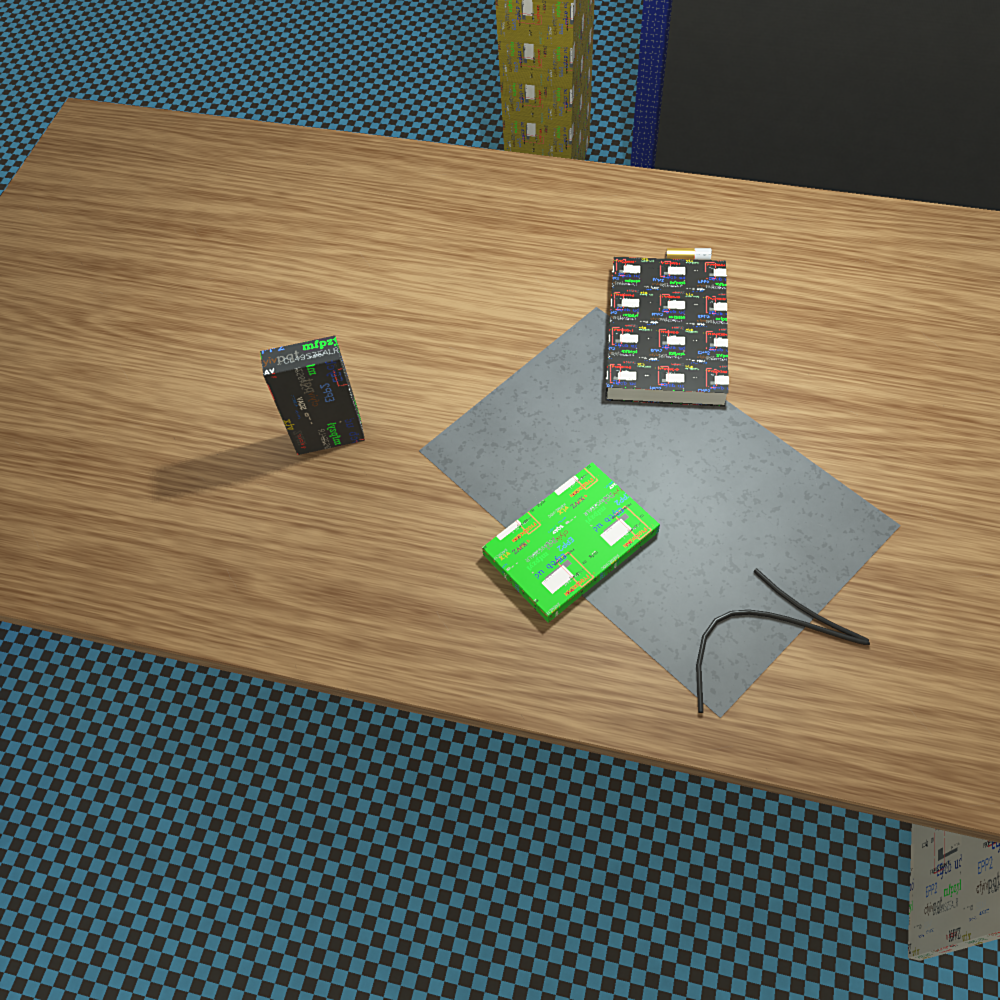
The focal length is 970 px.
In the actual world, the spot at pixel <679, 355> is how far from the battery at <688, 253>, in metres? No need to be exact. Reply in plain English.

I'd say 0.2 meters.

What's the z-distance of the battery at <688, 253> from the camera, in metres? No need to be exact. Reply in plain English.

That's 1.4 meters.

Is the box at <313, 394> at less than 0.8 meters from the camera? Yes or no?

no

